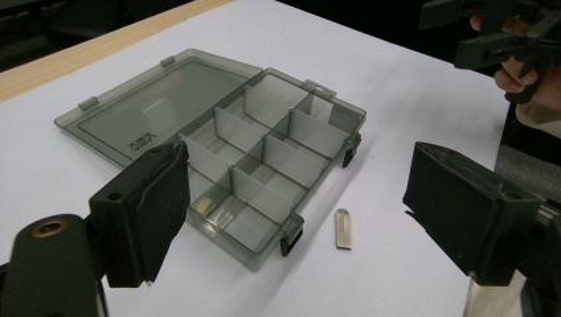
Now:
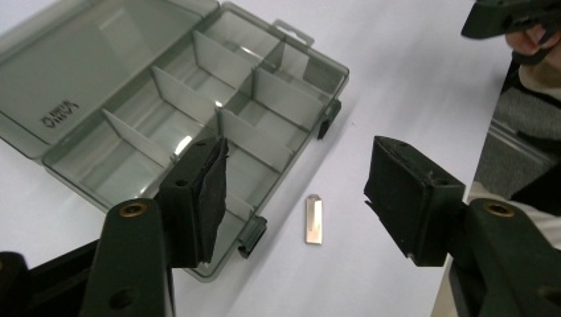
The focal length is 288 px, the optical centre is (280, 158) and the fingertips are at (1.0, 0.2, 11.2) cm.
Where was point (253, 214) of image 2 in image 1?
[292, 211]
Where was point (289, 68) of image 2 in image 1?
[316, 116]
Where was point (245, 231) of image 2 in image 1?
[285, 226]
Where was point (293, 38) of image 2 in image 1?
[320, 91]
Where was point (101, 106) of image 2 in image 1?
[172, 136]
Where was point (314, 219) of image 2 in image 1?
[344, 228]
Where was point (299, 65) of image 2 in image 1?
[325, 113]
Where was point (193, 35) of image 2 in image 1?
[244, 88]
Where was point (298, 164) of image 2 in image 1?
[326, 185]
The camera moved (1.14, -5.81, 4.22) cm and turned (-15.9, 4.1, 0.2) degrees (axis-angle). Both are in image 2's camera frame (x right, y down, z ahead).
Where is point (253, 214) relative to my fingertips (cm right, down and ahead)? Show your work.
In image 1: (292, 211)
Lens distortion: small
Without the rotation = (292, 211) rotated by (15.9, -4.1, -0.2) degrees = (271, 130)
Parallax in y = 130 - 214 = -84 px
Pixels from centre = 130 - 158 = -28 px
Depth = (focal length * move down - pixels from centre * move ahead) / parallax = (288 * (-5.81) - (-28) * 4.22) / (-84) = (-1673.28 - (-118.16)) / (-84) = -1555.12 / (-84) = 18.5 cm
Right of the camera = (x - centre x) * depth / focal length = (253 - 280) * 18.5 / 288 = -1.7 cm
Down from the camera = (y - centre y) * depth / focal length = (214 - 158) * 18.5 / 288 = 3.6 cm
Offset = (right, down, depth) - fingertips = (-1.7, 3.6, 18.5) - (1.0, 0.2, 11.2) = (-2.7, 3.4, 7.3) cm
Between the fingers? no
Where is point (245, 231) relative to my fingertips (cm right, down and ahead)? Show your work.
In image 1: (285, 226)
Lens distortion: small
Without the rotation = (285, 226) rotated by (15.9, -4.1, -0.2) degrees = (264, 145)
Parallax in y = 145 - 231 = -86 px
Pixels from centre = 145 - 158 = -13 px
Depth = (focal length * move down - pixels from centre * move ahead) / parallax = (288 * (-5.81) - (-13) * 4.22) / (-86) = (-1673.28 - (-54.86)) / (-86) = -1618.42 / (-86) = 18.8 cm
Right of the camera = (x - centre x) * depth / focal length = (245 - 280) * 18.8 / 288 = -2.3 cm
Down from the camera = (y - centre y) * depth / focal length = (231 - 158) * 18.8 / 288 = 4.8 cm
Offset = (right, down, depth) - fingertips = (-2.3, 4.8, 18.8) - (1.0, 0.2, 11.2) = (-3.3, 4.6, 7.6) cm
Between the fingers? no
